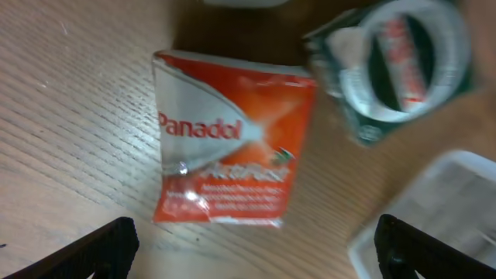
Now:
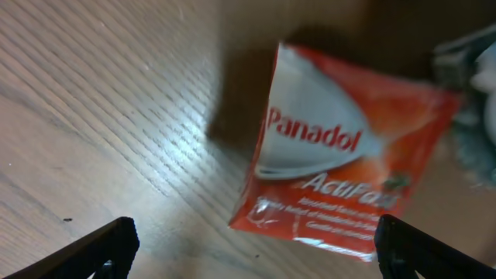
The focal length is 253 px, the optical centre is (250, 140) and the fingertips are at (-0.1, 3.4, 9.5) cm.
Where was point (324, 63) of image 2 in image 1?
[193, 67]
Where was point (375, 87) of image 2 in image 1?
[242, 81]
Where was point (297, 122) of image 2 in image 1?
[182, 123]
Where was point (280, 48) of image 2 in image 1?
[153, 59]
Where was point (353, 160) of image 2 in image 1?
[239, 146]
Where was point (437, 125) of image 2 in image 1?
[306, 105]
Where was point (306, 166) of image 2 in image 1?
[201, 158]
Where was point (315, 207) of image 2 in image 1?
[218, 190]
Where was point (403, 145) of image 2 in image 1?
[279, 126]
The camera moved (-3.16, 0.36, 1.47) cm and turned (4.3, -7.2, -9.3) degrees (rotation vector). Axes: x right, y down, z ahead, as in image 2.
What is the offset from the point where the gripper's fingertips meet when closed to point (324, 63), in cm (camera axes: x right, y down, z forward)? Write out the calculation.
In image 1: (193, 67)
Lens distortion: small
Without the rotation = (193, 67) rotated by (-4.3, 7.2, 9.3) degrees = (237, 83)
Parallax in x = 237 - 324 = -87 px
Pixels from centre = 237 - 250 = -13 px
Depth = (focal length · move right - pixels from centre · move ahead) / parallax = (253 · (-3.16) - (-13) · 1.47) / (-87) = (-799.48 - (-19.11)) / (-87) = -780.37 / (-87) = 9.0 cm
Right of the camera = (x - centre x) · depth / focal length = (324 - 250) · 9.0 / 253 = 2.6 cm
Down from the camera = (y - centre y) · depth / focal length = (63 - 140) · 9.0 / 253 = -2.7 cm
Offset = (right, down, depth) - fingertips = (2.6, -2.7, 9.0) - (-0.1, 3.4, 9.5) = (2.7, -6.1, -0.5) cm
Would the fingertips close on that exact spot? no
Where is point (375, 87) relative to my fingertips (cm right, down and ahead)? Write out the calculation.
In image 1: (242, 81)
Lens distortion: small
Without the rotation = (242, 81) rotated by (-4.3, 7.2, 9.3) degrees = (282, 102)
Parallax in x = 282 - 375 = -93 px
Pixels from centre = 282 - 250 = 32 px
Depth = (focal length · move right - pixels from centre · move ahead) / parallax = (253 · (-3.16) - 32 · 1.47) / (-93) = (-799.48 - 47.04) / (-93) = -846.52 / (-93) = 9.1 cm
Right of the camera = (x - centre x) · depth / focal length = (375 - 250) · 9.1 / 253 = 4.5 cm
Down from the camera = (y - centre y) · depth / focal length = (87 - 140) · 9.1 / 253 = -1.9 cm
Offset = (right, down, depth) - fingertips = (4.5, -1.9, 9.1) - (-0.1, 3.4, 9.5) = (4.6, -5.3, -0.4) cm
Would the fingertips close on that exact spot? no
